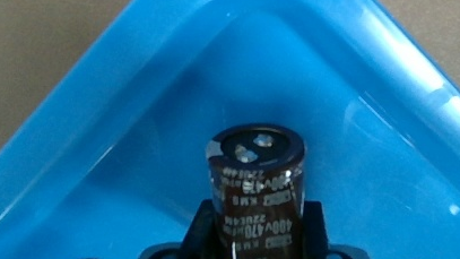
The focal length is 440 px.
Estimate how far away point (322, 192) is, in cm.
16.4
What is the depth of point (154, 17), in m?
0.111
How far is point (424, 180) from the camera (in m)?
0.165
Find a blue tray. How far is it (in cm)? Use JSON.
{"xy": [397, 65], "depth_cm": 11.9}
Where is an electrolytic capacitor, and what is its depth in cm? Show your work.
Location: (255, 225)
Endpoints: (218, 227), (301, 227)
Apparent size = 301 − 218 = 83 px
Actual size ≈ 2.5 cm
Depth = focal length × actual size / apparent size = 440 × 2.5 / 83 = 13.3 cm
